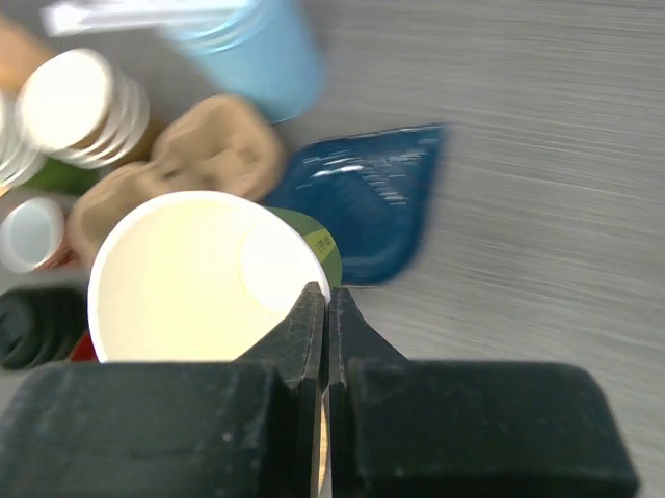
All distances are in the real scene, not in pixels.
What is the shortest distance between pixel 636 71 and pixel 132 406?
0.488 m

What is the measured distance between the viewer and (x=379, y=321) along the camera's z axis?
39.7cm

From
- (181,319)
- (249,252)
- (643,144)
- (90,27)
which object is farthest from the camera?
(643,144)

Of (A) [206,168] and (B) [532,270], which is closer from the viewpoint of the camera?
(B) [532,270]

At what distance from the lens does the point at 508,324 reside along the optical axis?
14.65 inches

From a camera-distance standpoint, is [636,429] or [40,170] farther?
[40,170]

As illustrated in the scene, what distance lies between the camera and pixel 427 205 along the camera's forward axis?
0.376 meters

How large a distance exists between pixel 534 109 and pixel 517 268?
0.510 ft

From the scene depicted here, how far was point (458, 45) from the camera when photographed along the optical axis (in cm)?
41.4

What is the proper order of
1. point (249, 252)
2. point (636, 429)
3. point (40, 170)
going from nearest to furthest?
point (249, 252) → point (636, 429) → point (40, 170)

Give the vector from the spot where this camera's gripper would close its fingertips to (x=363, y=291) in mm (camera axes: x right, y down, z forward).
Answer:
(32, 24, 254)

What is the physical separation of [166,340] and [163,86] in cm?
41.9

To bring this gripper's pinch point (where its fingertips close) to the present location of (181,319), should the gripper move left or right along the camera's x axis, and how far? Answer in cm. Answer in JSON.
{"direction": "left", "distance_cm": 6.2}

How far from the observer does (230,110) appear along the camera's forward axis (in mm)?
392

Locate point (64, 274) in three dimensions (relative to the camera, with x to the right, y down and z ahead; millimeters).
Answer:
(-321, 31, 481)

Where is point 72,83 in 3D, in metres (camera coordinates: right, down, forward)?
(-0.226, -0.142, 0.347)

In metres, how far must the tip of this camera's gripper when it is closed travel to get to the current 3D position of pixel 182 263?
0.066

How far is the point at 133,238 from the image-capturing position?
0.139m

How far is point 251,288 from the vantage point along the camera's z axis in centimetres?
20.5

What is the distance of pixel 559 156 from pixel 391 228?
0.566 feet

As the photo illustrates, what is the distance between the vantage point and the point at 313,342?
0.091 m

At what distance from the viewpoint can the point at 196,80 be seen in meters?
0.475

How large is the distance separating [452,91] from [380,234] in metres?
0.165

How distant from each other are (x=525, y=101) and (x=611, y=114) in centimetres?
7.7

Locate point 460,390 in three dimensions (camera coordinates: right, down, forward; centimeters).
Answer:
(1.0, 1.2, 3.3)

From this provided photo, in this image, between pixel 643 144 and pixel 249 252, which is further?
pixel 643 144

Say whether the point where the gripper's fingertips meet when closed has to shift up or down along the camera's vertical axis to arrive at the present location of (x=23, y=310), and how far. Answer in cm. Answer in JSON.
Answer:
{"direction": "down", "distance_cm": 4.5}
